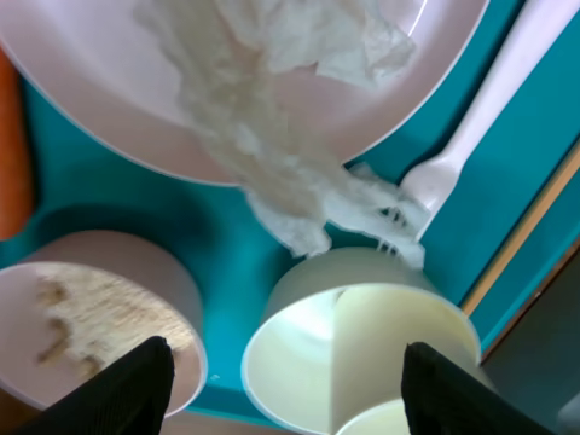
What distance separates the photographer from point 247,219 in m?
0.209

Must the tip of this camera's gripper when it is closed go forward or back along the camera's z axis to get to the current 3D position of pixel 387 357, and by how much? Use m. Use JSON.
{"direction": "forward", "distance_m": 0.069}

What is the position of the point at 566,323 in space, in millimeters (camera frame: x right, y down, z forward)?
(155, 59, 218)

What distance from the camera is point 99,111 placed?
0.545 feet

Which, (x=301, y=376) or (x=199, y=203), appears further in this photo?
(x=301, y=376)

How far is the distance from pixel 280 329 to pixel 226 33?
0.537ft

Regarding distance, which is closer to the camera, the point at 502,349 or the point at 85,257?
the point at 85,257

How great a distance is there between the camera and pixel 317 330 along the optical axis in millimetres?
245

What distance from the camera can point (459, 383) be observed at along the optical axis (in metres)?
0.070

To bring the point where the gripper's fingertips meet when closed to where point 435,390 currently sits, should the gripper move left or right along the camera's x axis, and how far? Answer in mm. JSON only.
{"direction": "right", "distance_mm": 29}

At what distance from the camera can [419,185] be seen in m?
0.188

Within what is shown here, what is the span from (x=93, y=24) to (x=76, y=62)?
17mm

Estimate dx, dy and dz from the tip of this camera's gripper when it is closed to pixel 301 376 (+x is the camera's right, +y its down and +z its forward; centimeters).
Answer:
(0.8, 6.5, 14.8)

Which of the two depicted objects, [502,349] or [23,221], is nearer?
[23,221]

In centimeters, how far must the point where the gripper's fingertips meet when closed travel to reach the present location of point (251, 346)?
10.3

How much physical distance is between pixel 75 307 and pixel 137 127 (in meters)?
0.110

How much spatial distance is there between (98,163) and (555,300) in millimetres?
264

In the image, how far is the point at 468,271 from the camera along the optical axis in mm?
224

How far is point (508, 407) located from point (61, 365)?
0.246 meters

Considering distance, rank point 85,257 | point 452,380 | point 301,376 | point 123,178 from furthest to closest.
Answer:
point 301,376, point 123,178, point 85,257, point 452,380

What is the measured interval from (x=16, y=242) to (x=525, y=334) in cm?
30.8

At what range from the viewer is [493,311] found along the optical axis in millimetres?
226

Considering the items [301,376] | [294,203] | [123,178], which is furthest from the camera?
[301,376]

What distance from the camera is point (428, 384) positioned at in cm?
8.0

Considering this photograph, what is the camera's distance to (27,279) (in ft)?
0.700

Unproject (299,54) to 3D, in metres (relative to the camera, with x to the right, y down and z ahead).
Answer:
(0.004, -0.064, 0.154)

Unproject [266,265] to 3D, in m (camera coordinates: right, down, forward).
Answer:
(-0.013, 0.027, 0.224)
